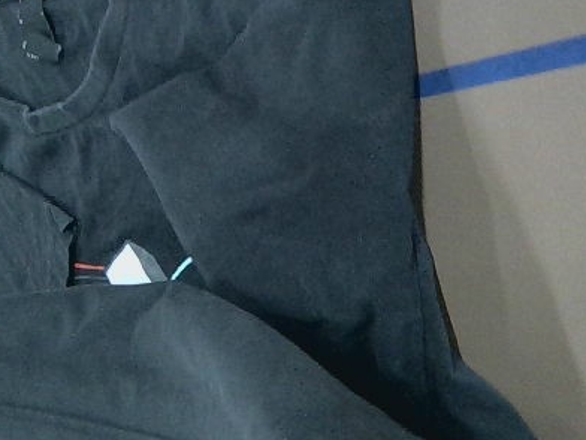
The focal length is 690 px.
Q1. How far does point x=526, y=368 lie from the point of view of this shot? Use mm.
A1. 297

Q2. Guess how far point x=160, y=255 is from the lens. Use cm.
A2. 40.9

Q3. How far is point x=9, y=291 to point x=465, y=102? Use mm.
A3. 389

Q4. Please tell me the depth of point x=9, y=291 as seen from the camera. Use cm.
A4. 52.2

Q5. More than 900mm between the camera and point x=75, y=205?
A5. no

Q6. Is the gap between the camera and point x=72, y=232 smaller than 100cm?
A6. yes

